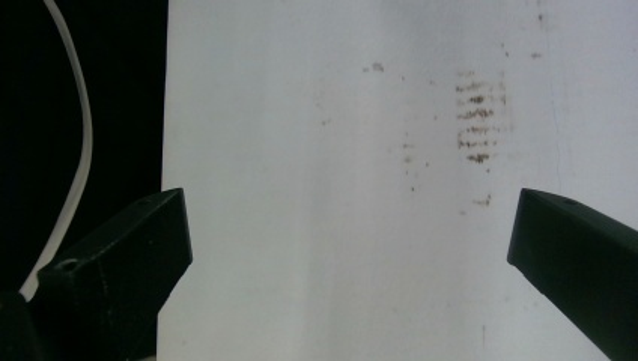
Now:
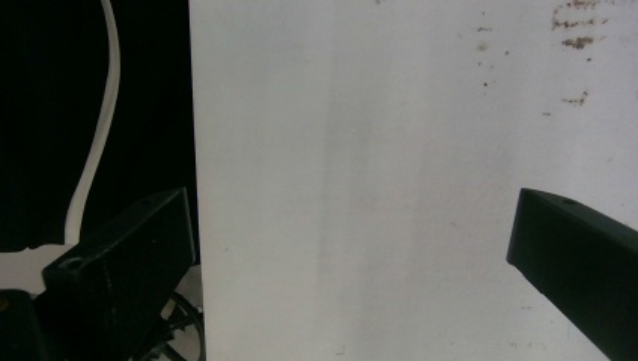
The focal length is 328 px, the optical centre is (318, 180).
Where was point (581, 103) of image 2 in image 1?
[487, 204]
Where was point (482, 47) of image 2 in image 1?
[407, 160]
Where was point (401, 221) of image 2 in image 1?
[348, 309]
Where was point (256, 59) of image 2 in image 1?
[221, 165]
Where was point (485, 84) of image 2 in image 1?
[412, 189]
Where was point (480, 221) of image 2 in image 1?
[418, 306]
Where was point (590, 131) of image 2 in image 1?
[497, 227]
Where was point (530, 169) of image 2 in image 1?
[454, 259]
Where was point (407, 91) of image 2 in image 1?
[349, 193]
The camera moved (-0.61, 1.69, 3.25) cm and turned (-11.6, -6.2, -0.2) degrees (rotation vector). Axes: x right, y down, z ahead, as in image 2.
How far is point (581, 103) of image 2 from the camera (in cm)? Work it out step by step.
In image 1: (487, 204)
Lens distortion: small
Corrected for the turn = (487, 204) rotated by (11.6, 6.2, 0.2) degrees = (536, 137)
Shift in x = 536 - 581 = -45 px
Pixels from centre = 536 - 318 = 218 px
Depth = (focal length × move right - pixels from centre × move ahead) / shift = (328 × (-0.61) - 218 × 3.25) / (-45) = (-200.08 - 708.5) / (-45) = -908.58 / (-45) = 20.2 cm
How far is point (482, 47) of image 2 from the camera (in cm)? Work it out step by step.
In image 1: (407, 160)
Lens distortion: small
Corrected for the turn = (407, 160) rotated by (11.6, 6.2, 0.2) degrees = (451, 90)
Shift in y = 90 - 47 = 43 px
Pixels from centre = 90 - 180 = -90 px
Depth = (focal length × move down - pixels from centre × move ahead) / shift = (328 × 1.69 - (-90) × 3.25) / 43 = (554.32 - (-292.5)) / 43 = 846.82 / 43 = 19.7 cm
